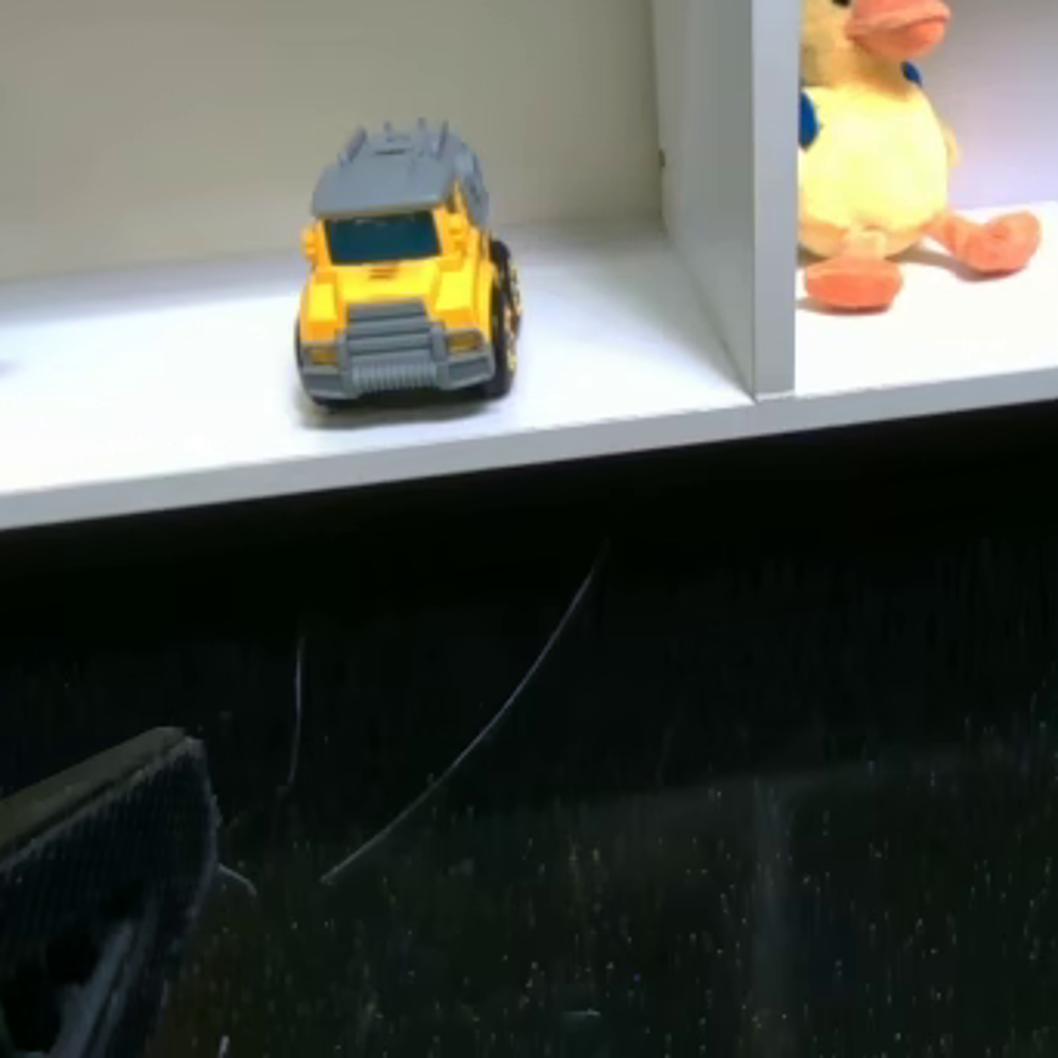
* **the yellow truck camera distance:** 0.291 m.
* **the yellow truck grip opening:** 0.065 m.
